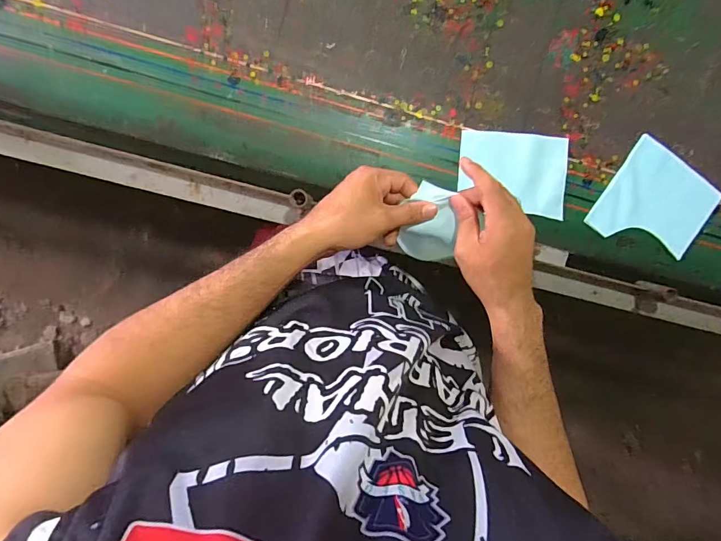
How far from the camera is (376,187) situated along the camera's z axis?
436mm

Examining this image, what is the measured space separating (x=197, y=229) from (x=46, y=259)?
0.465 meters

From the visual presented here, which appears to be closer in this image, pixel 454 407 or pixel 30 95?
pixel 454 407

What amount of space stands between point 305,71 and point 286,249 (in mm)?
276

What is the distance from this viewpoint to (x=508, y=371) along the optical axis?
1.424ft

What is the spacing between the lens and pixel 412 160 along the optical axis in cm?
57.6

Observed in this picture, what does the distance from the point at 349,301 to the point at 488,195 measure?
16.8 cm

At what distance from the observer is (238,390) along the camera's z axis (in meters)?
0.290

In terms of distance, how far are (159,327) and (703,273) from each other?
738mm

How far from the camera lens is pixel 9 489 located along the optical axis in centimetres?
21.5

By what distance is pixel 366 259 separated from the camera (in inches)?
23.20

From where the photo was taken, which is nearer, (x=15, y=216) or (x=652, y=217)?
(x=652, y=217)

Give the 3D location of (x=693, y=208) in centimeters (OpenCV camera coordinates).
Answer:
(48.2, -9.0, 58.7)

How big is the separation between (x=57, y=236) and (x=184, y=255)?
376mm

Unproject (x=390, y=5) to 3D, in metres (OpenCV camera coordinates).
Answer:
(0.041, -0.350, 0.552)

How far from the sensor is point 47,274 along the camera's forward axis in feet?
4.597

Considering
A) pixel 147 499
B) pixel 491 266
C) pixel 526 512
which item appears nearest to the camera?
pixel 147 499

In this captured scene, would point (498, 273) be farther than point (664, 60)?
No

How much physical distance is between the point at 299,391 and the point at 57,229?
4.630 ft

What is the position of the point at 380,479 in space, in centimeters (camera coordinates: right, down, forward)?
(1.2, 11.8, 24.7)

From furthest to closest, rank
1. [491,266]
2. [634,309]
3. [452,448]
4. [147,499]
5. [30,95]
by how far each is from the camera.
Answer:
[634,309] → [30,95] → [491,266] → [452,448] → [147,499]

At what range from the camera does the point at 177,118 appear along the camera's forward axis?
1.826 ft

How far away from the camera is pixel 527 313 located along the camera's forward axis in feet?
1.412
